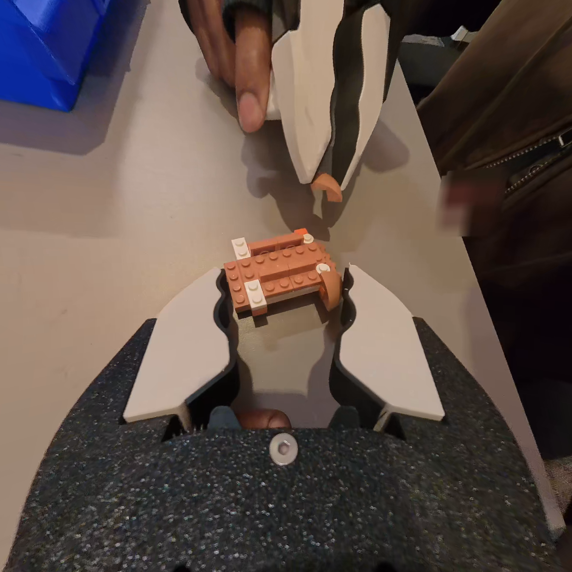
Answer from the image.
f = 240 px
- point-to-point distance the blue bin at <46, 52>–point <441, 27>: 14.1 inches
- distance camera to point <179, 124>: 6.8 inches
- deeper of point <461, 294> and the grey table at <108, 201>: point <461, 294>
- distance camera to the blue bin at <46, 52>: 4.7 inches
- distance from point <179, 124> to the brown lego assembly at <272, 278>: 5.5 inches
- additional distance point <114, 162> beyond point <439, 389>: 3.6 inches
- distance between the grey table at <108, 201> and point <536, 398>: 17.8 inches
